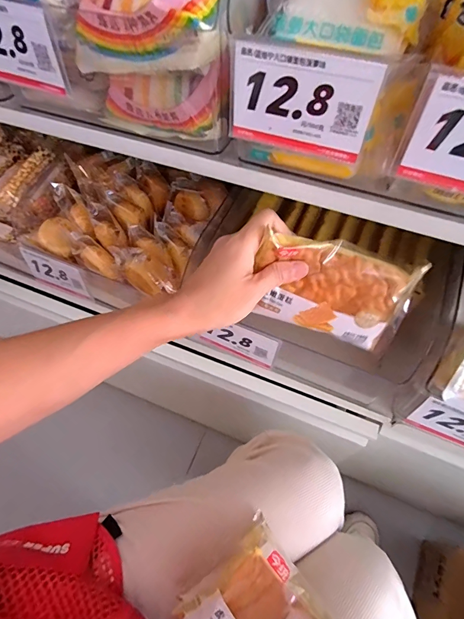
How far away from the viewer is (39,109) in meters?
0.361

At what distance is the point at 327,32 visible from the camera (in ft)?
0.796

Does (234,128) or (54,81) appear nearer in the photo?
(234,128)

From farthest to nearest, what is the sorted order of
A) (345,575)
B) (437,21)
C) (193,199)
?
(193,199) > (345,575) > (437,21)

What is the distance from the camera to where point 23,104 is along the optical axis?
0.361 metres

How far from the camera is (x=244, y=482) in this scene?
38.4 centimetres

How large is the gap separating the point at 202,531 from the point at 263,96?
38.4 centimetres

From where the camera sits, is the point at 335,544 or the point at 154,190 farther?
the point at 154,190

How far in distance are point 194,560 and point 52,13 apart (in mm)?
478

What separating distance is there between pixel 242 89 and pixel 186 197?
228 millimetres

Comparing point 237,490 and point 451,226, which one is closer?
point 451,226

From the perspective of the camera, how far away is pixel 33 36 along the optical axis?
27.8 centimetres

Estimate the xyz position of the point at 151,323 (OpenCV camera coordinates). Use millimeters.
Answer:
(-69, 12, 301)

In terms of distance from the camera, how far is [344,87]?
8.62 inches

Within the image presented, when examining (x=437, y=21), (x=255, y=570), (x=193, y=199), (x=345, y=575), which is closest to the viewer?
(x=437, y=21)

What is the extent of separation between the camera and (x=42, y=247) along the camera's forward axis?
448 mm

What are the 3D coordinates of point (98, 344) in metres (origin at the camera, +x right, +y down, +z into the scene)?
(-0.112, 0.030, 0.295)

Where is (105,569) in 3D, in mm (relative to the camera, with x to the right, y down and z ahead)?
(-126, 259, 350)

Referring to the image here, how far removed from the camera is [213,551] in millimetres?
336

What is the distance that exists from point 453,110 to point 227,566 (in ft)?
1.214

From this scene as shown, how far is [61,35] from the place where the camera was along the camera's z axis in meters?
0.278

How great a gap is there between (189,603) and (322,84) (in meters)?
0.402

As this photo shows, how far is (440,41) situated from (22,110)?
0.385 metres
